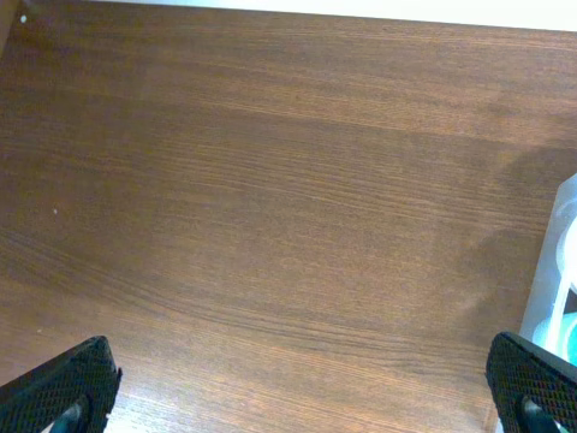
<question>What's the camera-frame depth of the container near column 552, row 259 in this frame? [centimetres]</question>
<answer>36.8 centimetres</answer>
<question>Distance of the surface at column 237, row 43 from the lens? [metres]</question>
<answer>0.540 metres</answer>
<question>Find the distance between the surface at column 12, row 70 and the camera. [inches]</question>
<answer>24.3 inches</answer>
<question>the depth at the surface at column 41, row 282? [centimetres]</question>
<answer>53.7 centimetres</answer>
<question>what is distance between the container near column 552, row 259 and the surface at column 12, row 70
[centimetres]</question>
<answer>77.4 centimetres</answer>
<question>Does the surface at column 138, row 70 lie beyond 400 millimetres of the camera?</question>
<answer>yes</answer>
